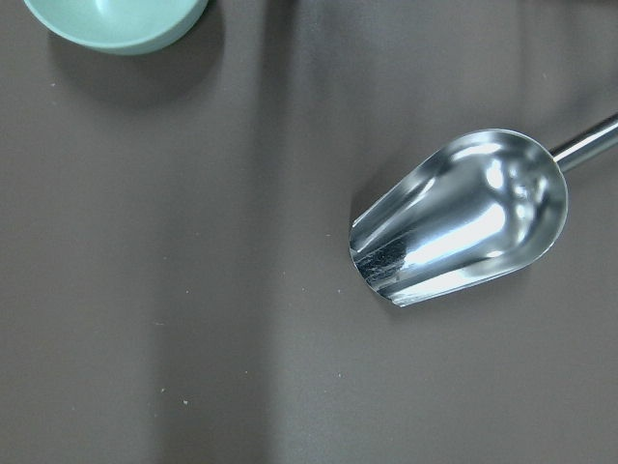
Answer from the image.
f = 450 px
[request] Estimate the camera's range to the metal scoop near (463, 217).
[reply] 314 millimetres
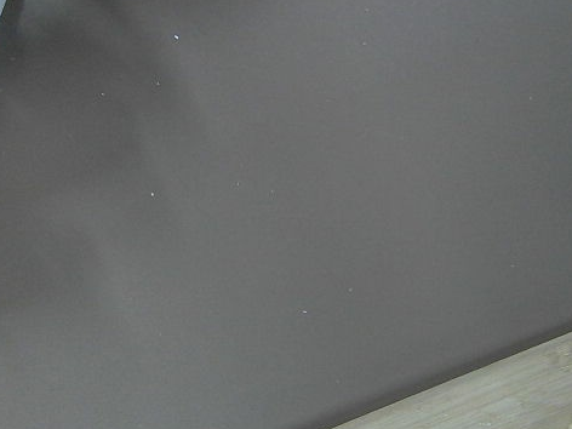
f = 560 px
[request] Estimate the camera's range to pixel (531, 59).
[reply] 387 millimetres
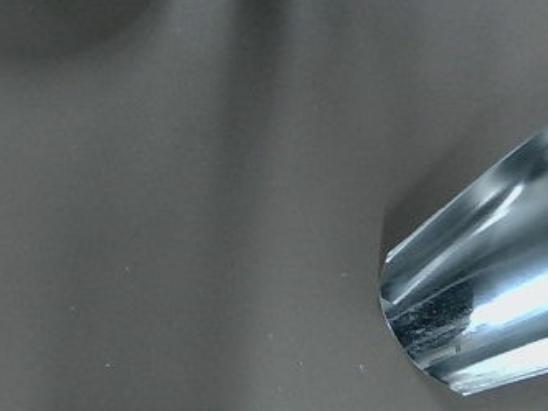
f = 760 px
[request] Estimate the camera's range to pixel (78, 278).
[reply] 350 millimetres
